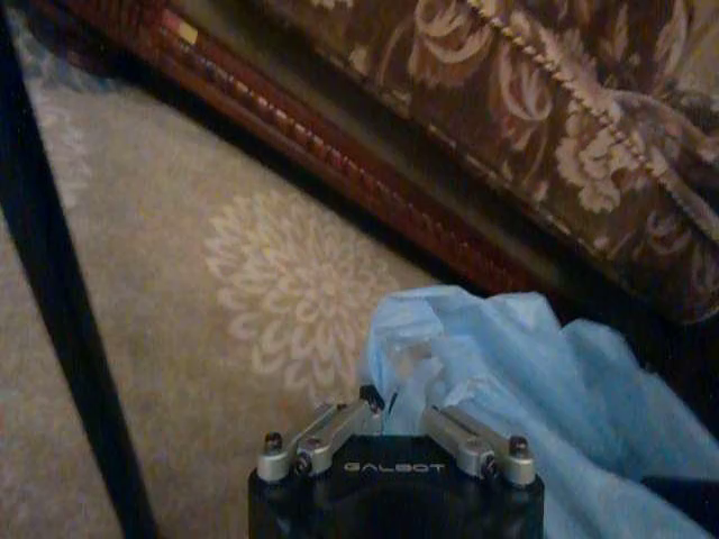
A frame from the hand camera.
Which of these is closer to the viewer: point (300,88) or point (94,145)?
Point (94,145)
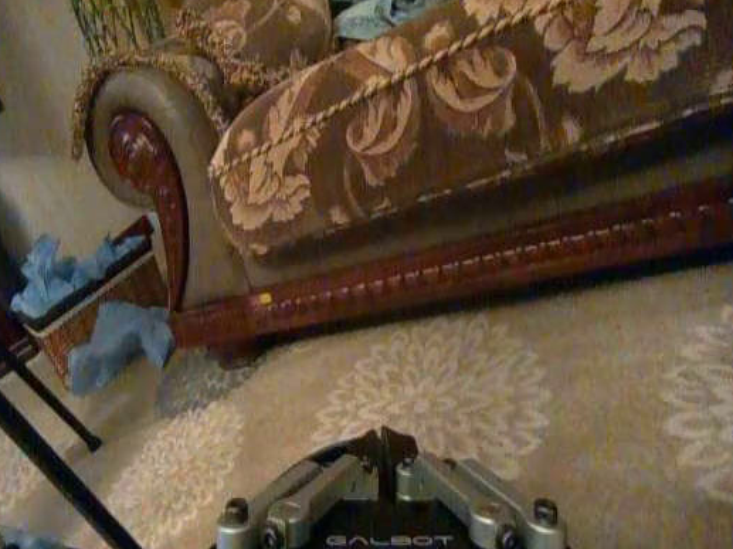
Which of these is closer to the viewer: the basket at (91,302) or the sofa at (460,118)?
The sofa
